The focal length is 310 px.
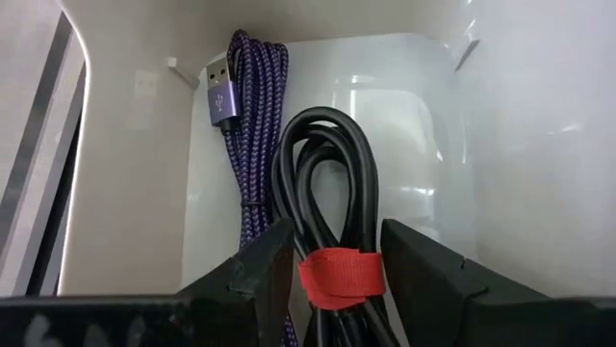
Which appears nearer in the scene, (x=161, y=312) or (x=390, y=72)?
(x=161, y=312)

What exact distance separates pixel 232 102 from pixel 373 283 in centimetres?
9.3

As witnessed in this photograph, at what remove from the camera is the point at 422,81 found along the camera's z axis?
0.445ft

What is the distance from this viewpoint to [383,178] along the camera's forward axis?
0.131 m

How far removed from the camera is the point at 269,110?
136 millimetres

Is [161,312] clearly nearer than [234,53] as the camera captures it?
Yes

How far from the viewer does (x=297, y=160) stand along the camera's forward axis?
0.417ft

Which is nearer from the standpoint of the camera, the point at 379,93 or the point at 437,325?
the point at 437,325

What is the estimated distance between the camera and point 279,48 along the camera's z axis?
145mm

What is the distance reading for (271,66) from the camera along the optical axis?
0.141 meters

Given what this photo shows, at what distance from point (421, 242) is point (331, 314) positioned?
4.0 cm

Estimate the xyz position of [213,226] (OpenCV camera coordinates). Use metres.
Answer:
(-0.043, 0.022, 0.138)

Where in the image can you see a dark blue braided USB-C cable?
(252, 125)

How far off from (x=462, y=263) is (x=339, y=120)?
67 mm

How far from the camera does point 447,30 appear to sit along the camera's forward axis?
131mm

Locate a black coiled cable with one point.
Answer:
(322, 173)

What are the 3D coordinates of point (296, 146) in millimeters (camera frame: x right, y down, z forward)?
(-6, -14, 134)

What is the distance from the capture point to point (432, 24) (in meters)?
0.132

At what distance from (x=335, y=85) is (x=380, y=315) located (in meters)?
0.096
